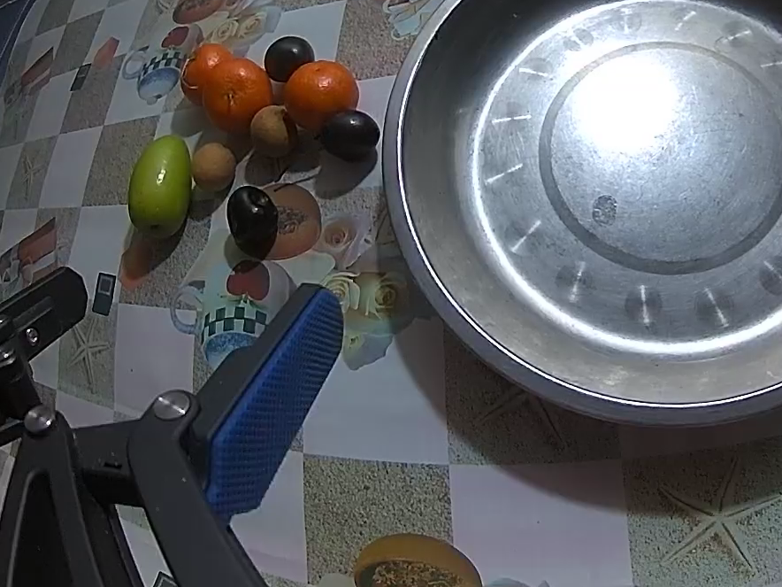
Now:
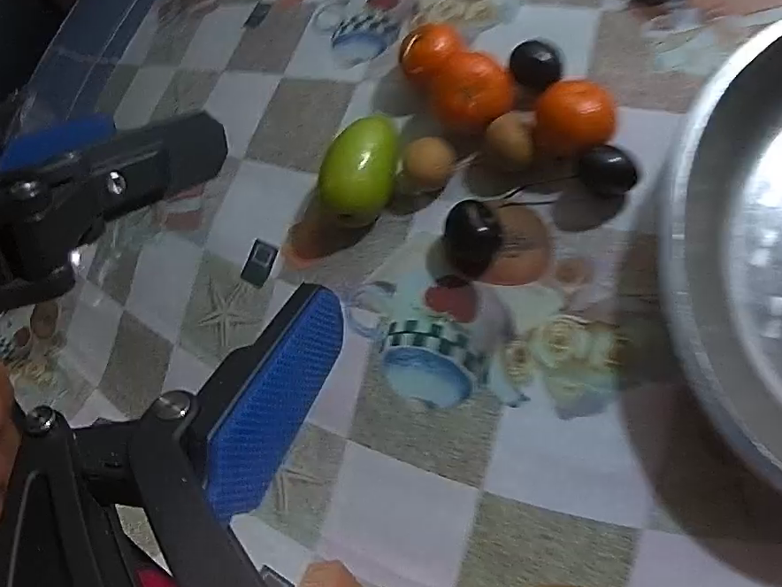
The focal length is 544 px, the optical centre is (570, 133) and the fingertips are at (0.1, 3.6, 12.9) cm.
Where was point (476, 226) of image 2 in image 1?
[250, 209]
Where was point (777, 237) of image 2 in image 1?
[517, 161]
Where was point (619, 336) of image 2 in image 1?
[385, 282]
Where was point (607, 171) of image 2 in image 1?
[348, 134]
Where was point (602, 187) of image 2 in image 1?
[347, 149]
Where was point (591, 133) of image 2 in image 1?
[328, 103]
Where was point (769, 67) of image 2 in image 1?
[482, 8]
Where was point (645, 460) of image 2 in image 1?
[431, 395]
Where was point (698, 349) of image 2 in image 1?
[428, 271]
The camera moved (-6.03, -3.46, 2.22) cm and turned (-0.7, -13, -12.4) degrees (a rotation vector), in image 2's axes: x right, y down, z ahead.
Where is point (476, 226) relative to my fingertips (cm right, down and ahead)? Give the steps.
In image 1: (250, 209)
Lens distortion: too large to triangulate
Estimated depth: about 22.4 cm
Right of the camera = (x - centre x) * depth / focal length = (476 - 570) * 22.4 / 544 = -3.9 cm
Down from the camera = (y - centre y) * depth / focal length = (226 - 133) * 22.4 / 544 = 3.8 cm
Offset = (right, down, depth) - fingertips = (-3.9, 3.8, 22.4) - (0.1, 3.6, 12.9) = (-4.0, 0.2, 9.5) cm
Between the fingers? no
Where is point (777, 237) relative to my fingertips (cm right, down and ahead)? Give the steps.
In image 1: (517, 161)
Lens distortion: too large to triangulate
Estimated depth: about 21.8 cm
Right of the camera: about 8.8 cm
Down from the camera: about 4.5 cm
Offset = (right, down, depth) - fingertips = (8.8, 4.5, 21.8) - (0.1, 3.6, 12.9) = (8.7, 0.9, 8.9) cm
Between the fingers? no
